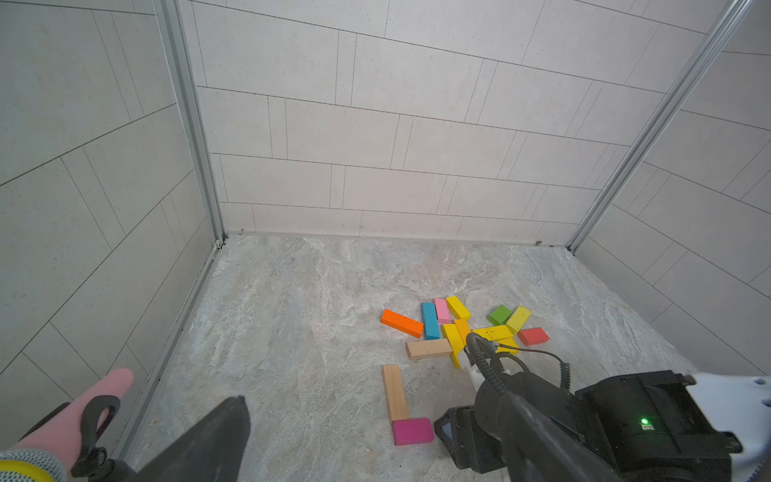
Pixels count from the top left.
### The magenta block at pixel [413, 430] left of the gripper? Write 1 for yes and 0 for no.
0

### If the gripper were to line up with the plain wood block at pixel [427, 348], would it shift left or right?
right

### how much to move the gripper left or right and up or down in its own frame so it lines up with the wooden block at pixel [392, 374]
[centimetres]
3.0 centimetres right, 29.6 centimetres down

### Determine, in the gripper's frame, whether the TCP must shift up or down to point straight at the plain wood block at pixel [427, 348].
down

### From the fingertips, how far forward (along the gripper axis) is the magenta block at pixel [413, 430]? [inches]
~7.3 inches

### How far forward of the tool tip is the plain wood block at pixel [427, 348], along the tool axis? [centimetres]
~31.8 centimetres

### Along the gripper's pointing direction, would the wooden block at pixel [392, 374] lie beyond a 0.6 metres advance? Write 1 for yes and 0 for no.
0

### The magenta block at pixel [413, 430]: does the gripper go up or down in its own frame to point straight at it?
down

